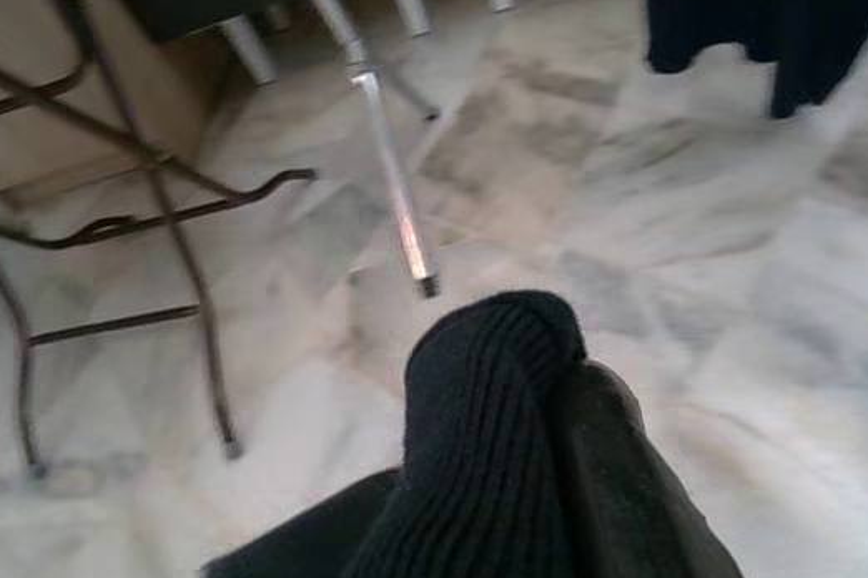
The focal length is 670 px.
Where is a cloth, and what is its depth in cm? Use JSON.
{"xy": [757, 12], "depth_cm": 89.6}
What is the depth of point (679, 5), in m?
0.926
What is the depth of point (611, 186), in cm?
103.6
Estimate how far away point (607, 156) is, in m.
1.073
